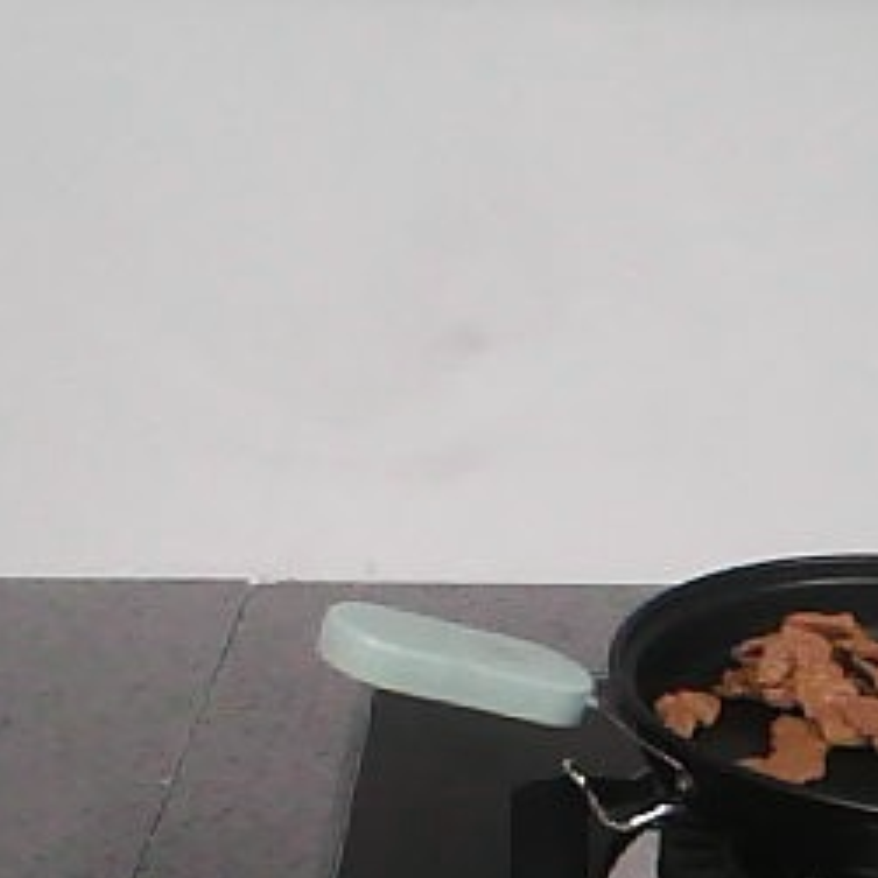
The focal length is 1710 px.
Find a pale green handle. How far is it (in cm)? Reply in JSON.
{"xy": [393, 648], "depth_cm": 37.2}
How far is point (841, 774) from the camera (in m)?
0.433
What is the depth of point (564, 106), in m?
0.637
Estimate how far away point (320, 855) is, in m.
0.526
